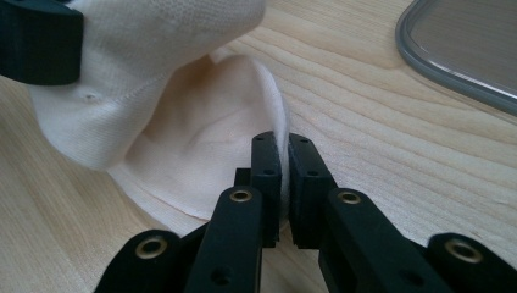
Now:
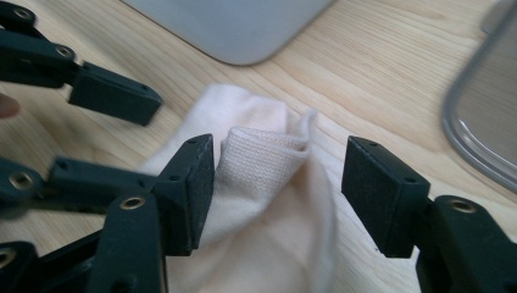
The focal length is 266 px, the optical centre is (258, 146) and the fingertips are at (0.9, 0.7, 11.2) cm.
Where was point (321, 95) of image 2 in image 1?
[279, 33]
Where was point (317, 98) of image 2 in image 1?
[275, 35]
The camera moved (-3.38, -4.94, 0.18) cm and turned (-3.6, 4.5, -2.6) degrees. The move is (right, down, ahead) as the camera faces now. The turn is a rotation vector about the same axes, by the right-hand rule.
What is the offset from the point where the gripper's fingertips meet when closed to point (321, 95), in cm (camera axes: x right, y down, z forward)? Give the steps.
In image 1: (279, 33)
Lens distortion: small
Without the rotation = (279, 33) rotated by (3.6, -4.5, 2.6) degrees = (264, 14)
Shift in y = 14 − 95 = -81 px
Pixels from centre = 14 − 146 = -132 px
Depth = (focal length × move down − pixels from centre × move ahead) / shift = (266 × (-4.94) − (-132) × 0.18) / (-81) = (-1314.04 − (-23.76)) / (-81) = -1290.28 / (-81) = 15.9 cm
Right of the camera = (x − centre x) × depth / focal length = (321 − 258) × 15.9 / 266 = 3.8 cm
Down from the camera = (y − centre y) × depth / focal length = (95 − 146) × 15.9 / 266 = -3.0 cm
From the fingertips = (right, down, depth) − fingertips = (3.8, -3.0, 15.9) − (0.9, 0.7, 11.2) = (2.9, -3.7, 4.7) cm
If I closed now, would that point be between the fingertips? no
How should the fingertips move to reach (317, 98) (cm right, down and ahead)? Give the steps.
In image 1: (275, 35)
Lens distortion: small
Without the rotation = (275, 35) rotated by (3.6, -4.5, 2.6) degrees = (260, 16)
Shift in y = 16 − 98 = -82 px
Pixels from centre = 16 − 146 = -130 px
Depth = (focal length × move down − pixels from centre × move ahead) / shift = (266 × (-4.94) − (-130) × 0.18) / (-82) = (-1314.04 − (-23.4)) / (-82) = -1290.64 / (-82) = 15.7 cm
Right of the camera = (x − centre x) × depth / focal length = (317 − 258) × 15.7 / 266 = 3.5 cm
Down from the camera = (y − centre y) × depth / focal length = (98 − 146) × 15.7 / 266 = -2.8 cm
From the fingertips = (right, down, depth) − fingertips = (3.5, -2.8, 15.7) − (0.9, 0.7, 11.2) = (2.6, -3.5, 4.5) cm
If I closed now, would that point be between the fingertips? no
